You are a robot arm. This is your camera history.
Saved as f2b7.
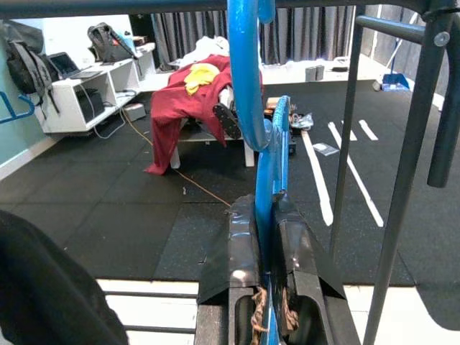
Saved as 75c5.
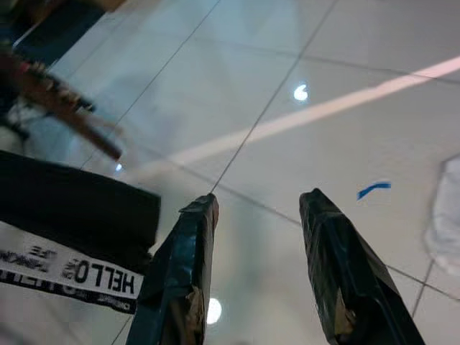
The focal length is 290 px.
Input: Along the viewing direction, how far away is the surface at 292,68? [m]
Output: 1.019
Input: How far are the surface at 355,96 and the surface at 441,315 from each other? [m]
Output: 0.600
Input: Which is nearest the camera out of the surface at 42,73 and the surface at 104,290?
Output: surface at 104,290
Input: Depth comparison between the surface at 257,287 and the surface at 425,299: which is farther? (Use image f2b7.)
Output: surface at 425,299
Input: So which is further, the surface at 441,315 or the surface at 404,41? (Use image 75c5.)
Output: surface at 404,41
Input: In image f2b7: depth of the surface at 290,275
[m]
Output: 0.066
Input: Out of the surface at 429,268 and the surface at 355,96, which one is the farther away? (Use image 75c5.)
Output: surface at 355,96
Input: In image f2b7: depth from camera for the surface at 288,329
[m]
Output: 0.067
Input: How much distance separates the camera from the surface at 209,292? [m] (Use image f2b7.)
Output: 0.066
